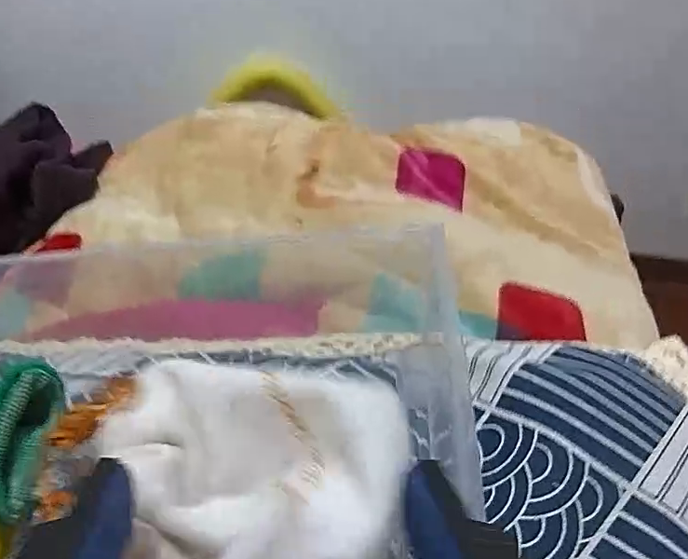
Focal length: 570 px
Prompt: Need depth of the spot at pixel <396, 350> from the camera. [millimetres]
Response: 270 mm

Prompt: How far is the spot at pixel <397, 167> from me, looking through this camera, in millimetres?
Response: 696 mm

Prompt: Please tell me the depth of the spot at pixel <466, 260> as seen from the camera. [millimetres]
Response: 571 mm

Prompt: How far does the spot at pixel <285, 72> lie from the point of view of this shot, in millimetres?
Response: 1424 mm

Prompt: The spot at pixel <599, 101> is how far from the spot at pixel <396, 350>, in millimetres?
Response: 1420 mm

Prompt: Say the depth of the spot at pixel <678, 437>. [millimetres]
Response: 208 mm

